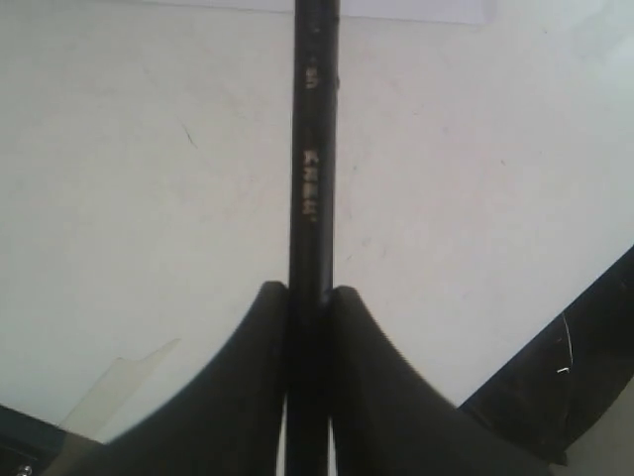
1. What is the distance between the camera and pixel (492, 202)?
Pixel (492, 202) sits about 28.3 centimetres away.
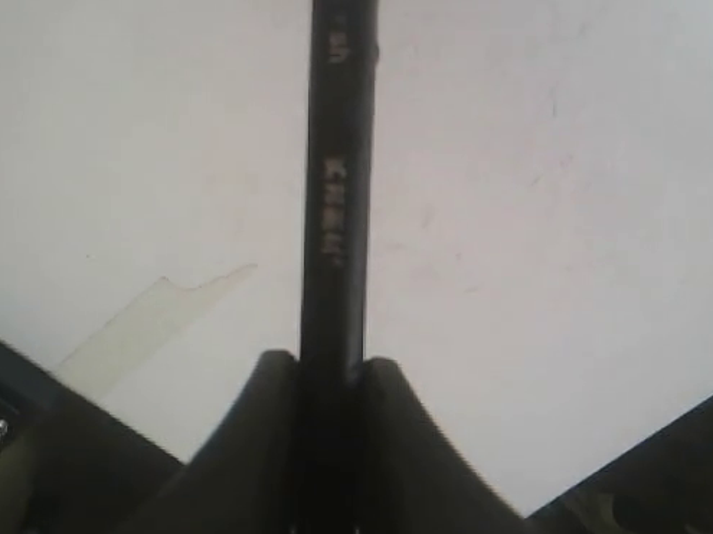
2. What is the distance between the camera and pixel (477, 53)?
Pixel (477, 53) sits about 22.9 centimetres away.
